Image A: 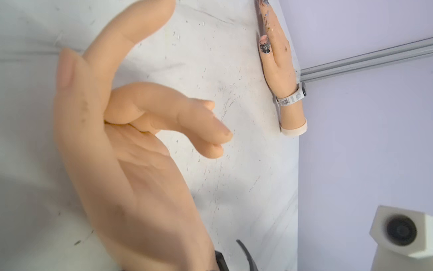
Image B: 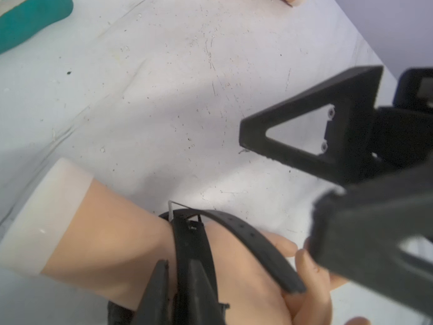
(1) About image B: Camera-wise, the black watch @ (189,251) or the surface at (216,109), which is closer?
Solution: black watch @ (189,251)
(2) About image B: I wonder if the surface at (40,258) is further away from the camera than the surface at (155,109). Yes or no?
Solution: No
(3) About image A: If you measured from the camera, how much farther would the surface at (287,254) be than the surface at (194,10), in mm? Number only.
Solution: 281
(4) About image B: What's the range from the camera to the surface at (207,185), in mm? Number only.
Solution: 200
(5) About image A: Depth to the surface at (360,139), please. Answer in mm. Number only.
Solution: 714
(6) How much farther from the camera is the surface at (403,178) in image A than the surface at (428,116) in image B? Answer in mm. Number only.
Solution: 519
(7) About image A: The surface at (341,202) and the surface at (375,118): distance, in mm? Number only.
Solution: 229
